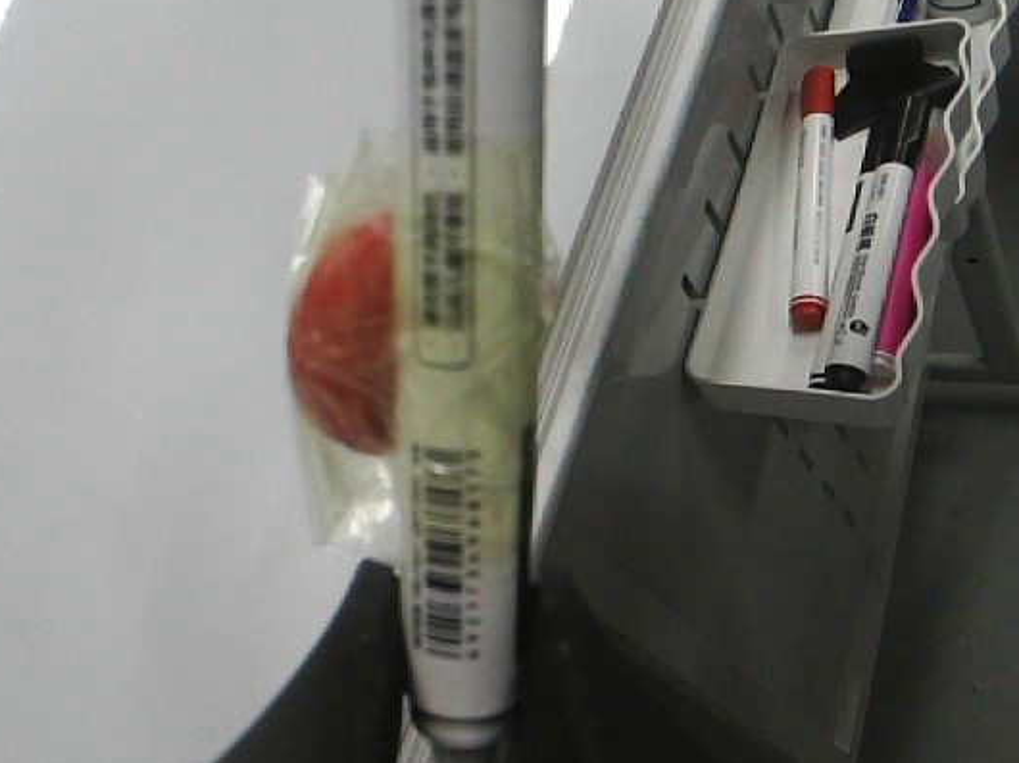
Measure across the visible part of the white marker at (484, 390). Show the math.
Physical span ≈ 1.3 cm
Endpoints: (398, 389), (535, 391)
Span in pixels = √((535 − 398)² + (391 − 389)²) = 137 px
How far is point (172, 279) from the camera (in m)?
0.24
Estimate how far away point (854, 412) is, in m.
0.37
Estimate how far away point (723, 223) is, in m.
0.43
